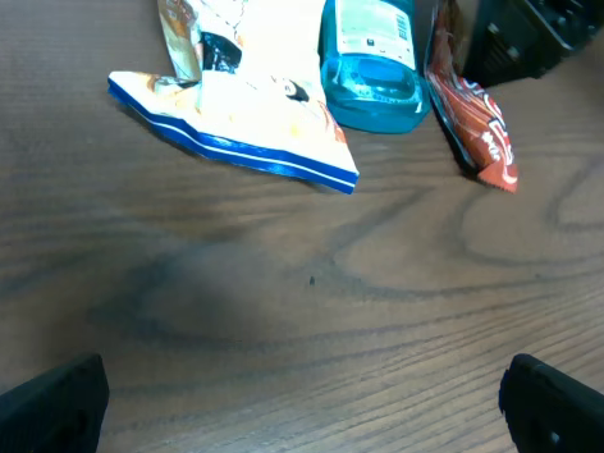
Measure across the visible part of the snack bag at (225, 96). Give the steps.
Real size ~ 11.8 cm
Opposite edges: (114, 96), (324, 96)
Size in the image = 324 - 114 = 210 px
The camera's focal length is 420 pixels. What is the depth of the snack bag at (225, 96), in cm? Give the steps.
Distance = focal length * real size / size in the image = 420 * 11.8 / 210 = 23.6 cm
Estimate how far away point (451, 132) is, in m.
0.315
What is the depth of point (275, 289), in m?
0.230
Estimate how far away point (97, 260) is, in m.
0.208
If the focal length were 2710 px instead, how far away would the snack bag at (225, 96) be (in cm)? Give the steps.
Distance = focal length * real size / size in the image = 2710 * 11.8 / 210 = 152.3 cm
